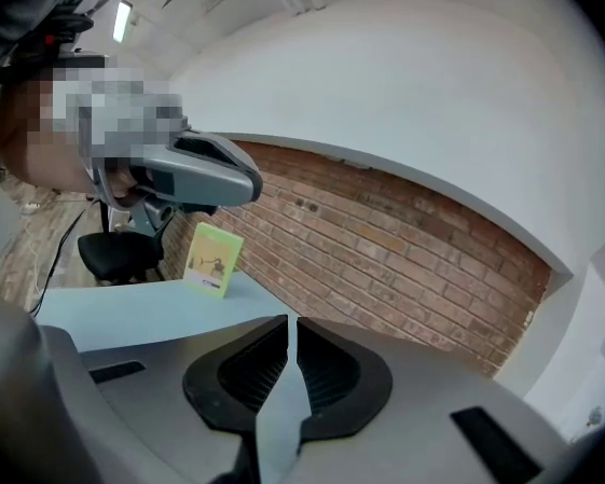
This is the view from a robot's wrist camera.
book in view: 1
